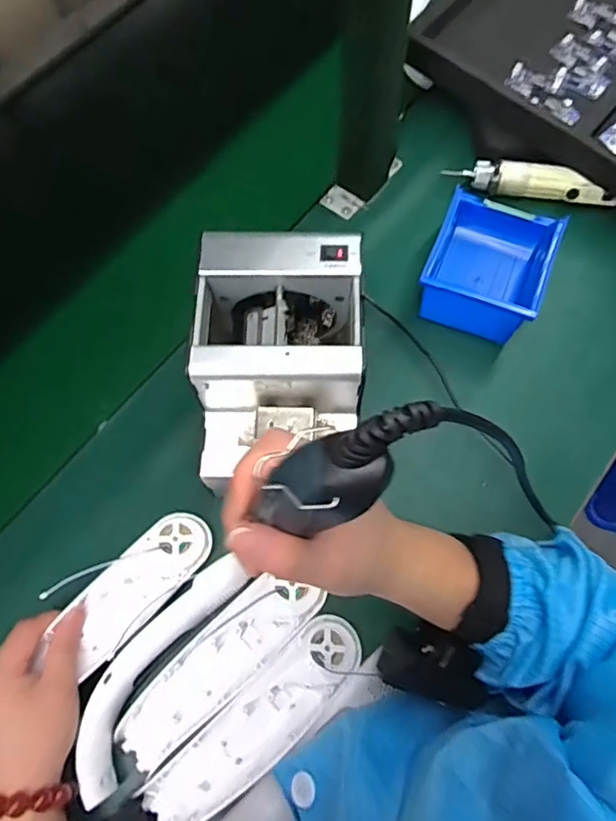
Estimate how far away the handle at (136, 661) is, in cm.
43.1
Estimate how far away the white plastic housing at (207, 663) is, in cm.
43.1
